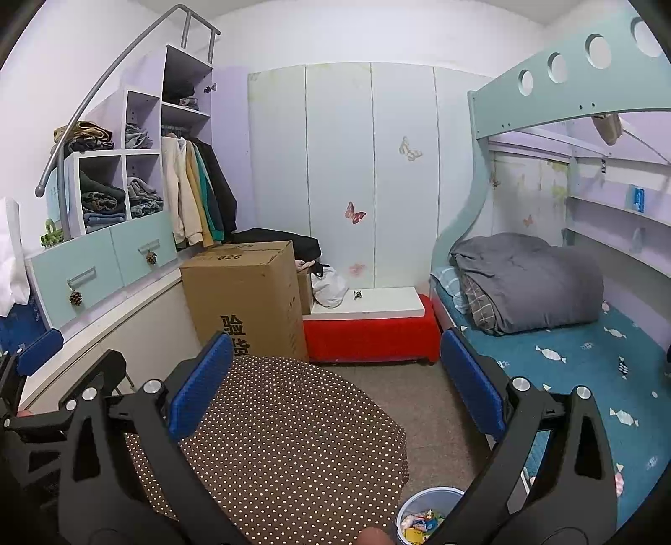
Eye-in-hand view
Let me know the depth of pixel (464,350). Use metres. Just the number. -> 0.09
I'm trying to tell which is farther from the camera, pixel (305,361) or pixel (499,86). -> pixel (305,361)
what's the real distance pixel (259,202) to pixel (499,86)
Use metres. Just the number. -> 1.56
Tell me how far into the scene pixel (259,202) sits, measured from the camera. Use metres. Just the number. -> 1.58
Let me know the depth of pixel (539,171). Use metres. Just the number. -> 1.33
From where this photo was taken, how far away is pixel (204,66) (metres)? Just the number. -> 1.15
So is pixel (297,118) further from the camera than 0.67 m, would you say? -> Yep
How far from pixel (305,361) is pixel (464,350) (metres)? Just the number. -> 1.38
